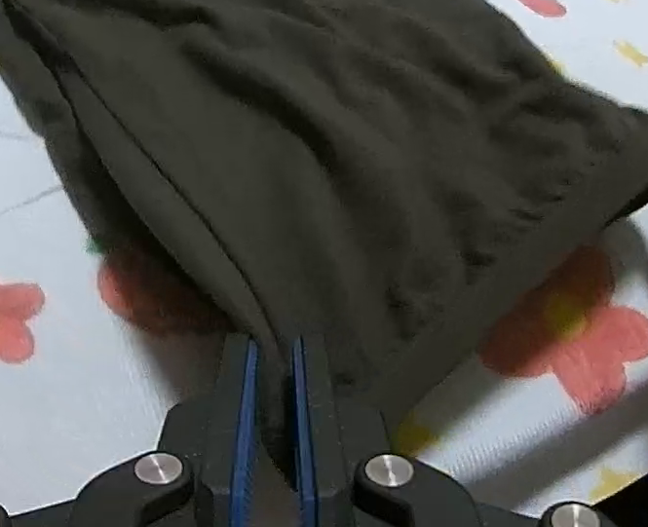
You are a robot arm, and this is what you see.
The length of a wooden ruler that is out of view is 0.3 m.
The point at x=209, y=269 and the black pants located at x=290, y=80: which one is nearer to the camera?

point at x=209, y=269

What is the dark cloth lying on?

A white floral-patterned surface

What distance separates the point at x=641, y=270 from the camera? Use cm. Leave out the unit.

20.3

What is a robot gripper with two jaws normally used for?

It is used for grasping and moving objects.

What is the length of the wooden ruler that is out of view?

The wooden ruler is 0.3 m long.

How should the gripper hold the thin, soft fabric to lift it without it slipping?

Pinch a fold firmly

